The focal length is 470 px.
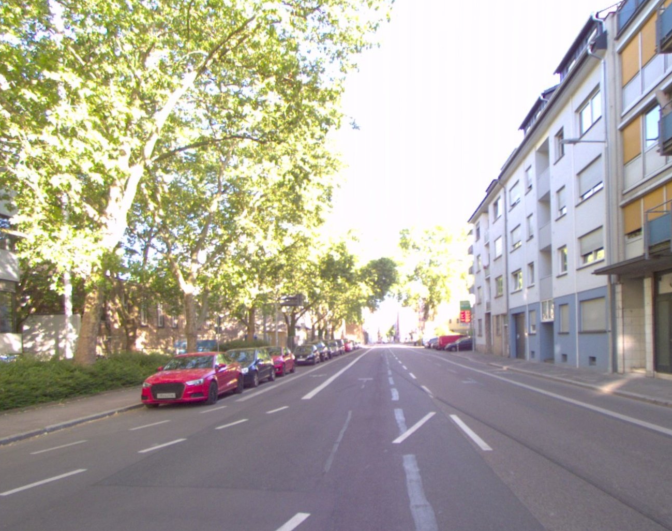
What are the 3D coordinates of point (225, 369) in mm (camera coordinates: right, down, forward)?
(-3070, 3020, 13419)

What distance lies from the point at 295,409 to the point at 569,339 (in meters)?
15.2

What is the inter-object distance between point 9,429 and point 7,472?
152 inches

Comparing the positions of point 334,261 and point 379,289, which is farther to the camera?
point 379,289

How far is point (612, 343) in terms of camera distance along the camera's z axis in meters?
16.2

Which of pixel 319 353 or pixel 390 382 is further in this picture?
pixel 319 353

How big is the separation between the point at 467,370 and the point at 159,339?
3868 centimetres

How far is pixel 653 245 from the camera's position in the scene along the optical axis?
12122 millimetres

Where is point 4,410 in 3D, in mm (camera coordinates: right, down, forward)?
(-7509, 3386, 11079)

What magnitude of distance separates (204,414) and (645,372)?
46.3 ft

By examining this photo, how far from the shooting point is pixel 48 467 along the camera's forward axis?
22.8 ft

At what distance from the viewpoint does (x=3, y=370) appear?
1280 centimetres

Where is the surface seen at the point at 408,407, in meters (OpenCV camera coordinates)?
(1.82, 3.46, 10.93)

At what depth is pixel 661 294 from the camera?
13.9 meters

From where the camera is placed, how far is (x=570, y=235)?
2111 cm

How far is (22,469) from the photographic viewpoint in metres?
6.99

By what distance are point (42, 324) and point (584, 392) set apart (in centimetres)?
3964

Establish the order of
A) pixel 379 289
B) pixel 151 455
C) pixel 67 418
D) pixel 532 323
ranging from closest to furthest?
pixel 151 455 < pixel 67 418 < pixel 532 323 < pixel 379 289

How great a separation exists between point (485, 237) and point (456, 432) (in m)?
34.2

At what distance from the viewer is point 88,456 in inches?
298

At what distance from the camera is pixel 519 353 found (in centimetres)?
3025

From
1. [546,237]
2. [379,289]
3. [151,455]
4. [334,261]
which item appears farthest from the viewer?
[379,289]
